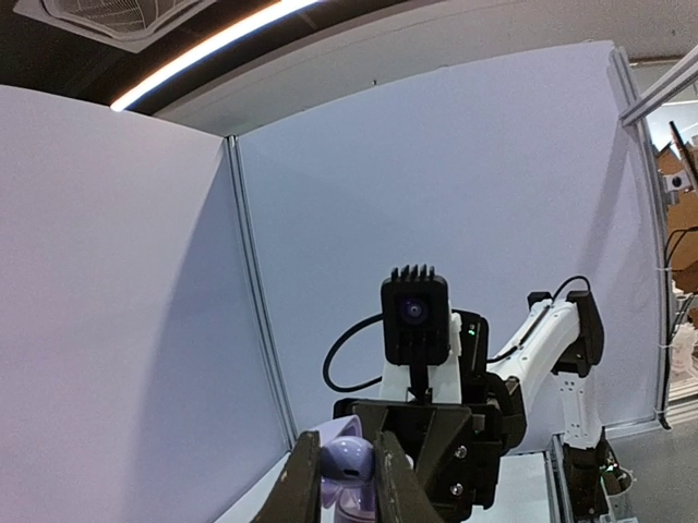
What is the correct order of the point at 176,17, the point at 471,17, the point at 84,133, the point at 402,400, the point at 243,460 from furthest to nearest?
1. the point at 471,17
2. the point at 176,17
3. the point at 243,460
4. the point at 84,133
5. the point at 402,400

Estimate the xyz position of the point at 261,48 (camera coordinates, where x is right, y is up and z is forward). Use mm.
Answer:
(-652, 1594, 2498)

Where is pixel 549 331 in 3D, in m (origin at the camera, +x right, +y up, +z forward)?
(0.239, -0.089, 0.387)

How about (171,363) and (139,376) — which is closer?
(139,376)

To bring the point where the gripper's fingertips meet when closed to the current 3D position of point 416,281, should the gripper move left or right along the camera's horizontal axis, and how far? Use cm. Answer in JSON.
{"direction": "right", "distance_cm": 3.6}

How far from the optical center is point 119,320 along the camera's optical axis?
0.604 metres

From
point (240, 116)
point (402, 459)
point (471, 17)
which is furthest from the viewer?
point (240, 116)

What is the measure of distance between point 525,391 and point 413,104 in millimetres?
703

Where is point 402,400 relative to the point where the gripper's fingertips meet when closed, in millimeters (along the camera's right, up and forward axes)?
(34, -36, 121)

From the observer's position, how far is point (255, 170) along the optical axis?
1004 mm

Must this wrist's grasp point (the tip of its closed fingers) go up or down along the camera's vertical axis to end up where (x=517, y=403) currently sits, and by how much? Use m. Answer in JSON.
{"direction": "down", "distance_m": 0.084}

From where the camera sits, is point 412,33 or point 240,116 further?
point 240,116

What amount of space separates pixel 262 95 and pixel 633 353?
113.83 inches

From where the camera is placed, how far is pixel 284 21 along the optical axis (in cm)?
218.7

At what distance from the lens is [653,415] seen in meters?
0.646

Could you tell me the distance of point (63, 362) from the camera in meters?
0.477

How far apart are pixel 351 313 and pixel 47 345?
0.692m

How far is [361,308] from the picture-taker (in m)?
0.924

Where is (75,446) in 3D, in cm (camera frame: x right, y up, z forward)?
(-45.5, -32.0, 45.3)

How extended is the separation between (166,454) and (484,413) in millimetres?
698

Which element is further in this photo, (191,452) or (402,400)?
(191,452)

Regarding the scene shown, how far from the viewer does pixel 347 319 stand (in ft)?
3.089

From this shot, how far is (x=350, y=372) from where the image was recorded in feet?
3.124

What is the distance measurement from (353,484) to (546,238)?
31.28 inches

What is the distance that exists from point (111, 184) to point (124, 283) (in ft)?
0.654

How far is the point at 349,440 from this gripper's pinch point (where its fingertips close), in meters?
0.002

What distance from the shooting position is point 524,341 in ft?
1.280
